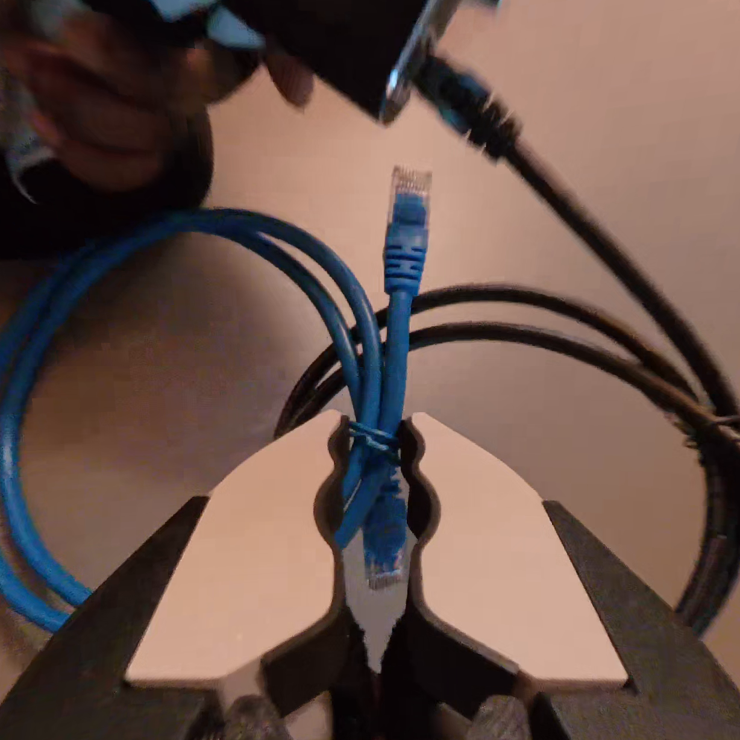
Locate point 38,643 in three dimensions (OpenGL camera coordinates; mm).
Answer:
(-109, -91, -148)

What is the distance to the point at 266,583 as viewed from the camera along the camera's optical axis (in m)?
0.072

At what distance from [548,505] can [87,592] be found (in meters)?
0.146

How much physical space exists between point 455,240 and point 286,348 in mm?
104

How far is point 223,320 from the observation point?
0.675ft

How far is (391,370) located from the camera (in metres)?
0.134

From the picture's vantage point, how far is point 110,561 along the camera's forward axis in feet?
0.533

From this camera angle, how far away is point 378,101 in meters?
0.130

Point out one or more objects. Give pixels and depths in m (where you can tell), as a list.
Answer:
- black ethernet cord [613, 258]
- blue ethernet cord [373, 390]
- grey table [581, 58]: 0.322 m

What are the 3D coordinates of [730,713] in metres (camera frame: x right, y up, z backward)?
(0.045, -0.043, -0.053)

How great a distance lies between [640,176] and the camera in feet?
0.998

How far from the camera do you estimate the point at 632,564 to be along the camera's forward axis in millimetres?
215

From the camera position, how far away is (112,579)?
0.240 feet

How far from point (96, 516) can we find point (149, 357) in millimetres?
62
